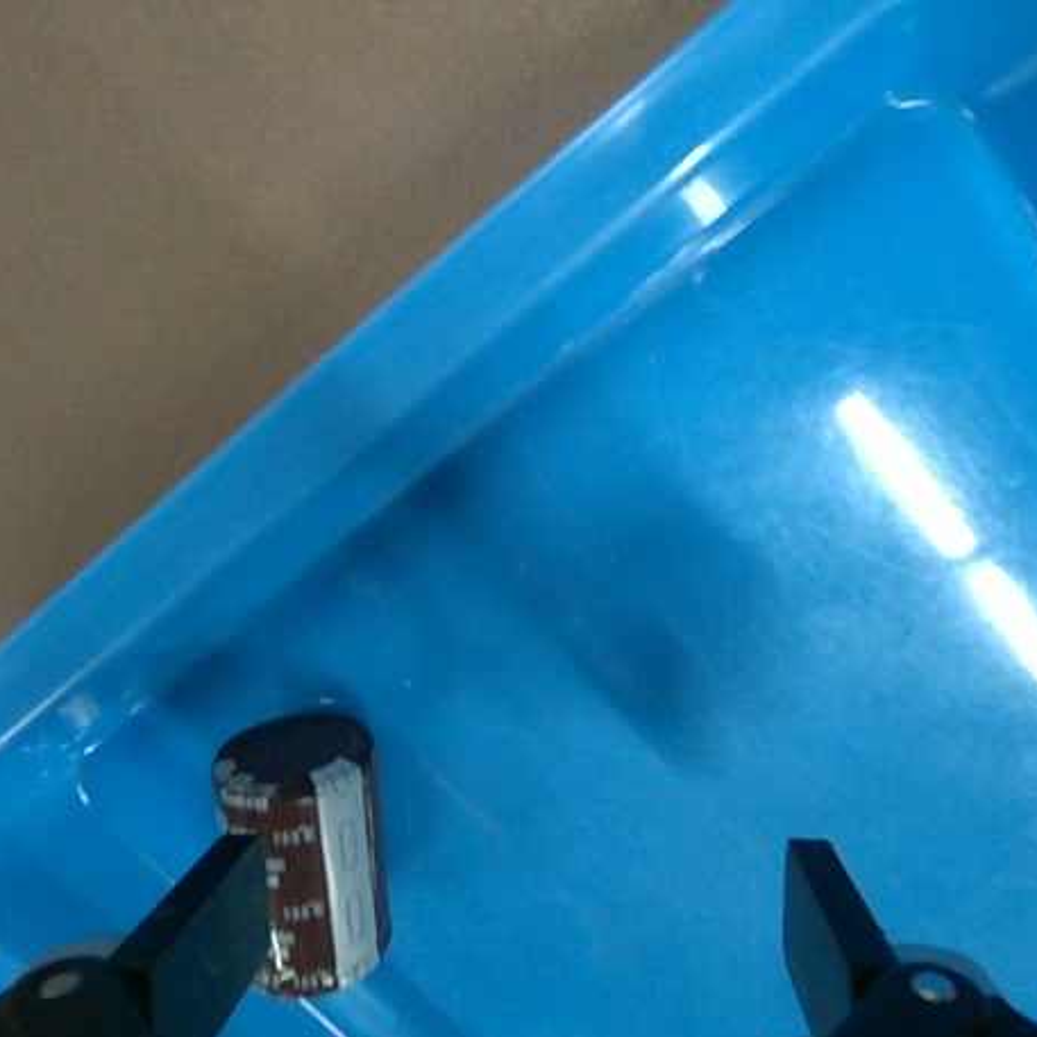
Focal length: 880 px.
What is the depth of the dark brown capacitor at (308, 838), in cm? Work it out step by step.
True size ≈ 5.1 cm
Edges: (284, 719), (338, 988)
Size in pixels = √((338 − 284)² + (988 − 719)²) = 274 px
Distance = focal length × true size ÷ size in pixels = 880 × 5.1 ÷ 274 = 16.4 cm
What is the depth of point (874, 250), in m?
0.15
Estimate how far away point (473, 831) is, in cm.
18.6
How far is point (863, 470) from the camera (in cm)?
15.9
